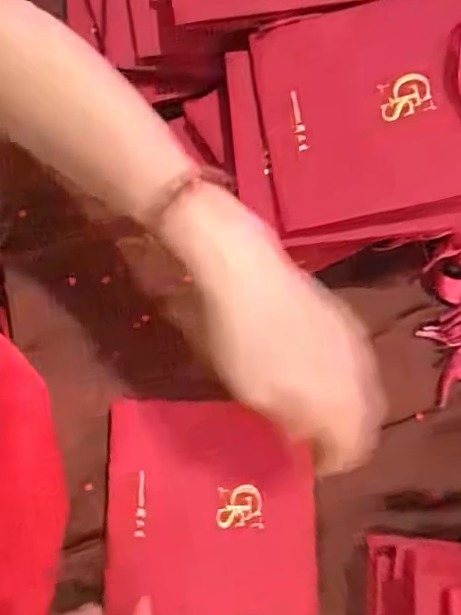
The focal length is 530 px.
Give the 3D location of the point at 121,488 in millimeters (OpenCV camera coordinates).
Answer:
(-74, 121, 352)

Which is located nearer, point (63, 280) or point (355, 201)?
point (355, 201)

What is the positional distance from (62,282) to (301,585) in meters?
0.26

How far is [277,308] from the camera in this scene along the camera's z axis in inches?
10.28

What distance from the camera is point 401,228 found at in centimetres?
35.0

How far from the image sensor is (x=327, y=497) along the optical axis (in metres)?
0.40

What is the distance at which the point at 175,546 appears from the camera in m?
0.35

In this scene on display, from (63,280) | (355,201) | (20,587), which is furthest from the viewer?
(63,280)

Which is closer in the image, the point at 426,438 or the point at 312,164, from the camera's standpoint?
the point at 312,164

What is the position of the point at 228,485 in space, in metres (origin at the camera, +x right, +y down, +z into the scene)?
(-0.003, 0.121, 0.364)

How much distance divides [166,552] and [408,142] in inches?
12.04

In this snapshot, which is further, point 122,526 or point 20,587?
point 122,526

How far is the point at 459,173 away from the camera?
328 mm

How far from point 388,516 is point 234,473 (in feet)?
0.37

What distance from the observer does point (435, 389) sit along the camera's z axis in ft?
1.32

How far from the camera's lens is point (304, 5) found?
0.36 metres

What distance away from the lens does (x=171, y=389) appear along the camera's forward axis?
1.265 feet

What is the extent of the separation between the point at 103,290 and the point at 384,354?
0.21 meters

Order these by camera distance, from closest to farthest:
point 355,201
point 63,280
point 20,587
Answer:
point 20,587
point 355,201
point 63,280

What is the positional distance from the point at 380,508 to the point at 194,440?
14.1 cm

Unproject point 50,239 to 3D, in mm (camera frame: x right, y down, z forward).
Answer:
(-136, -51, 390)

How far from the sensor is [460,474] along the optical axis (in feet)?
1.28

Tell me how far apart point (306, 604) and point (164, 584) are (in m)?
0.09
